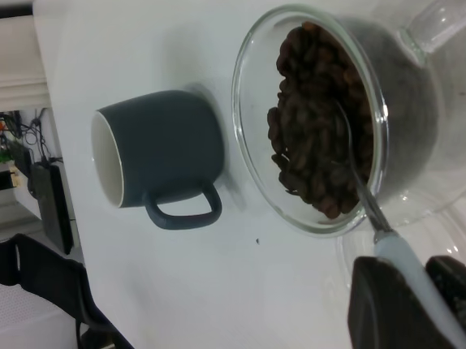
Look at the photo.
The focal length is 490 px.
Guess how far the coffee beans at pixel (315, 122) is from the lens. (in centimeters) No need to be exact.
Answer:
18 cm
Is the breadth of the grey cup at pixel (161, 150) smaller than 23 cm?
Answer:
Yes
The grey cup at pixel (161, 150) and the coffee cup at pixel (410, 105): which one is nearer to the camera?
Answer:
The coffee cup
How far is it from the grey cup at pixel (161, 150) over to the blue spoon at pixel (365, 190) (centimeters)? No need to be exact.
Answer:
22 cm
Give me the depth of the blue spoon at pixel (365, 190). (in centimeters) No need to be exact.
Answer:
17 cm
